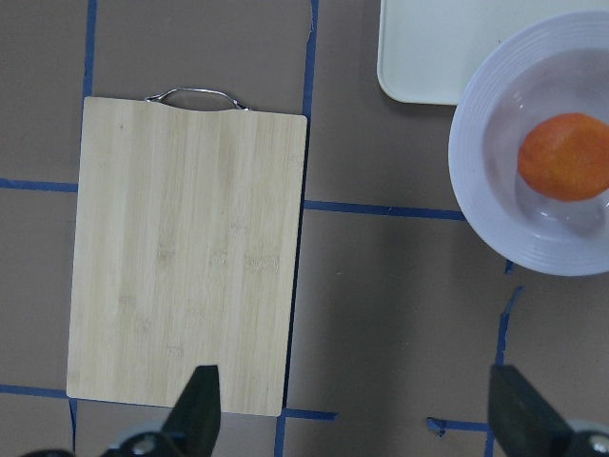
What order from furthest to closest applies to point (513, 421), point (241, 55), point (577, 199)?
point (241, 55) > point (577, 199) > point (513, 421)

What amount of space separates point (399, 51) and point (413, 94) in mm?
48

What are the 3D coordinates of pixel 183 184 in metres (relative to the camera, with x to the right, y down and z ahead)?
(-0.135, -0.050, 0.480)

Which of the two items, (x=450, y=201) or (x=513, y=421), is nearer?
(x=513, y=421)

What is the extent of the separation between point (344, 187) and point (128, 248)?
246 millimetres

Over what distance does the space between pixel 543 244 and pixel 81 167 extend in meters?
0.47

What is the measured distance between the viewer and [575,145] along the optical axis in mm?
353

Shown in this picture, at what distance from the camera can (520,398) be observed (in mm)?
124

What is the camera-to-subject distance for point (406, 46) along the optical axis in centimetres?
47.4

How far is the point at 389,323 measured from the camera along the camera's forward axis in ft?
1.62

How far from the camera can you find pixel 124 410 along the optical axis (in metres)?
0.50

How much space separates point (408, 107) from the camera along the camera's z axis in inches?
18.90

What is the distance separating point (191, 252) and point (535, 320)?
0.39 meters

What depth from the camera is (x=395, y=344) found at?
495 mm

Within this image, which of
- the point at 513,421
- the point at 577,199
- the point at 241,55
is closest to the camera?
the point at 513,421

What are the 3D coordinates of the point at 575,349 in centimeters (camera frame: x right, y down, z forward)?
(30.0, 13.4, 49.2)

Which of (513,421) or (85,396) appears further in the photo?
(85,396)

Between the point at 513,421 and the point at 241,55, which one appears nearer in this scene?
the point at 513,421

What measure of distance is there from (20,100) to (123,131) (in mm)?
122

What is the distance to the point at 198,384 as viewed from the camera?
0.436 ft

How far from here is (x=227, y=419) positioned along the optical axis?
503 millimetres

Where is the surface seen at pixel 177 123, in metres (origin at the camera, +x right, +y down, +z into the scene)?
(-0.140, -0.116, 0.477)

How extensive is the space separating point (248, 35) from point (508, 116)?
0.920 feet
